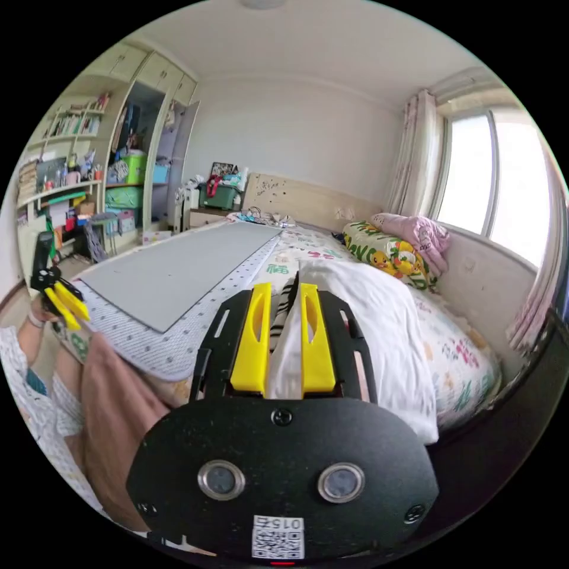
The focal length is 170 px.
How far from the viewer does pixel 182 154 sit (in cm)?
231.8

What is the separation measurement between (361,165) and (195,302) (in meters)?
3.349

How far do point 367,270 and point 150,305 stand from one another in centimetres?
65.1

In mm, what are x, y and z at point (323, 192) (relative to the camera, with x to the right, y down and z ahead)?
(722, -1694, 2671)

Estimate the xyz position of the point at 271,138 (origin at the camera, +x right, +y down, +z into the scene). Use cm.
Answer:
(-20.1, -262.8, 226.4)

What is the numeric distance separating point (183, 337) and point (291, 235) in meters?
1.765

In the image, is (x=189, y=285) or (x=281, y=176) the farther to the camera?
(x=281, y=176)

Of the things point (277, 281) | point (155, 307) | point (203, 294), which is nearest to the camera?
point (155, 307)

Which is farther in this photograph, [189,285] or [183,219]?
[183,219]

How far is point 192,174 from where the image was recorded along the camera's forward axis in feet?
8.244

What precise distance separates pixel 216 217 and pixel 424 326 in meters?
2.743

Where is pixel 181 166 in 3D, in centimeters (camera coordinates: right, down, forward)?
(-202.7, -237.9, 243.1)

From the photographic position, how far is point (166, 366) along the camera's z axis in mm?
271

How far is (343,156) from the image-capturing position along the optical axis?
2.305m

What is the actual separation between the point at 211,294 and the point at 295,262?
626 millimetres

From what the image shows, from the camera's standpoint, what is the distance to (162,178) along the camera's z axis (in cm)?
235.1

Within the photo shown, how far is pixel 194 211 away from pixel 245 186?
1021 millimetres

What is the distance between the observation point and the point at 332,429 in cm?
4.0

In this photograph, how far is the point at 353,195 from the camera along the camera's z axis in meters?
2.625

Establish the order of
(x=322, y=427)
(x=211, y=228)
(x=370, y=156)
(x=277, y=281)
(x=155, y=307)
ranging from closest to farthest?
(x=322, y=427) → (x=155, y=307) → (x=277, y=281) → (x=211, y=228) → (x=370, y=156)

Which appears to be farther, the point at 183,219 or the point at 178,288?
the point at 183,219

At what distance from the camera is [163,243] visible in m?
0.822

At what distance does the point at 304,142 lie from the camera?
2.267 metres
